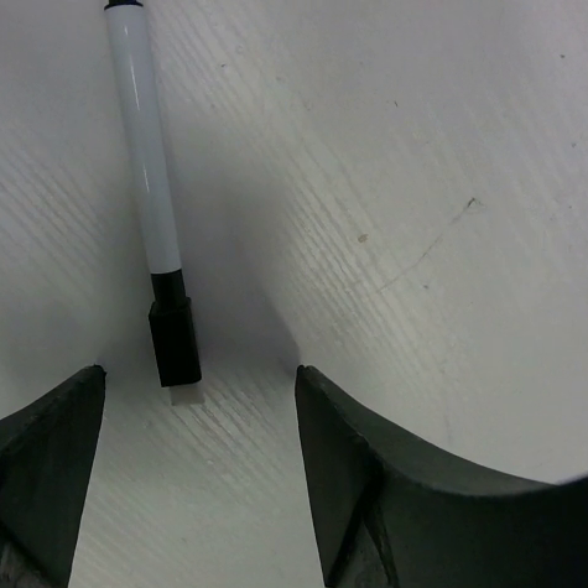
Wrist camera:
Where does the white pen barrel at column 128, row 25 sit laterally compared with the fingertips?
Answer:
1.8 cm to the left
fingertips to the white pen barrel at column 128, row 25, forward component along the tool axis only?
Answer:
5.1 cm
